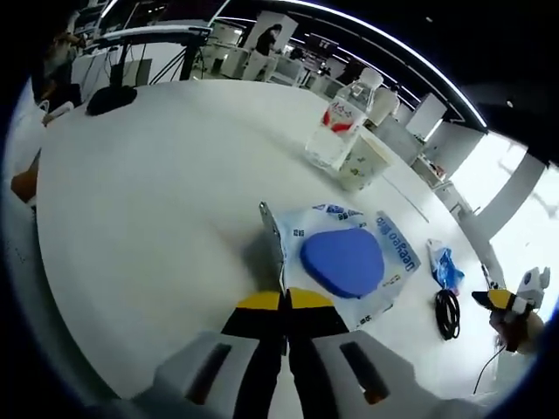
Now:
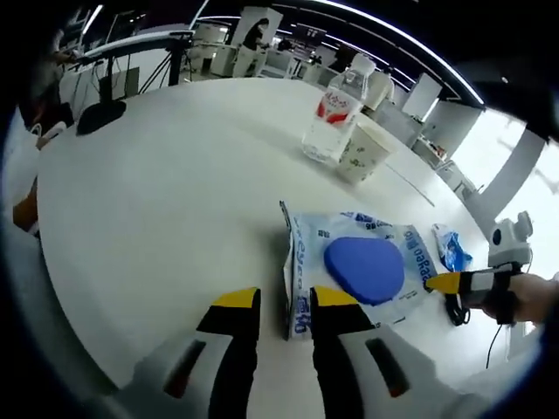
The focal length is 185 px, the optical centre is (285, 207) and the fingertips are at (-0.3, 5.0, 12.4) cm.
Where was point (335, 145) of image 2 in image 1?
[337, 153]
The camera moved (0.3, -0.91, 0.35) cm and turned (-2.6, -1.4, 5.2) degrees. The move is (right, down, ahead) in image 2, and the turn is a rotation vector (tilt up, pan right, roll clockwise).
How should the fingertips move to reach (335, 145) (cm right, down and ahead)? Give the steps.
In image 1: (337, 153)
Lens distortion: small
Corrected for the turn = (337, 153) rotated by (2.6, 1.4, -5.2) degrees = (337, 139)
Shift in y = 139 - 145 = -6 px, too small to triangulate
Depth by eye: about 25.7 cm
Right of the camera: about 7.5 cm
Down from the camera: about -9.3 cm
From the fingertips = (right, down, depth) - fingertips = (7.5, -9.3, 25.7) - (-0.3, 5.0, 12.4) = (7.8, -14.3, 13.3) cm
Between the fingers? no
